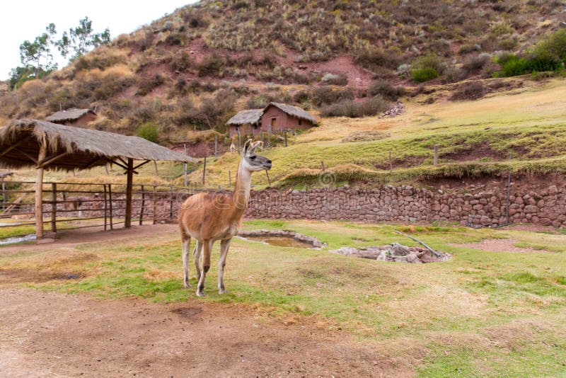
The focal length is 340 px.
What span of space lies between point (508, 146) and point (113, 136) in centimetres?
1908

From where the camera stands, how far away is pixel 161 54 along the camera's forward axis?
60.2 m

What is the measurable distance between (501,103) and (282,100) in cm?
2528

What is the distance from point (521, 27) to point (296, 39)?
121ft

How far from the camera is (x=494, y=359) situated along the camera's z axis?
4.09 metres

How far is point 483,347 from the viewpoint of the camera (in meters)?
4.34

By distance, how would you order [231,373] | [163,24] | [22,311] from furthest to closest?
1. [163,24]
2. [22,311]
3. [231,373]

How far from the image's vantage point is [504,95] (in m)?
32.3

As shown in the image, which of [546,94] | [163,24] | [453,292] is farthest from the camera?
[163,24]

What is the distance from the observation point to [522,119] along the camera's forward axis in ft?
72.4

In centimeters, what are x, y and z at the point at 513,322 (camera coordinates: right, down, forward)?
(340, 197, 506)

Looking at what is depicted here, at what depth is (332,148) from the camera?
2450 centimetres

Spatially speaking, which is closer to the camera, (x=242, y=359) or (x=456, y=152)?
(x=242, y=359)

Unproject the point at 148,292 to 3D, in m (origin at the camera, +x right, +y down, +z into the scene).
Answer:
(-2.45, 1.89, 6.26)

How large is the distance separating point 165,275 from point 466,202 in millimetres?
14039

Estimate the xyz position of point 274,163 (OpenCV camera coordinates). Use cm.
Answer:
(-60, -189, 2512)

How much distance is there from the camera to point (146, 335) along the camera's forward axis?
177 inches

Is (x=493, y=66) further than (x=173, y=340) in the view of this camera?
Yes

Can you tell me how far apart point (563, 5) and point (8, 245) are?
75981mm

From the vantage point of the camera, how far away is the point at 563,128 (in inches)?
704

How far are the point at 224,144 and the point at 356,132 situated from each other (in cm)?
1416

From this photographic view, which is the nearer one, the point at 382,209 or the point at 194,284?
the point at 194,284

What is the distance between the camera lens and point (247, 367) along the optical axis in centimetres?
379
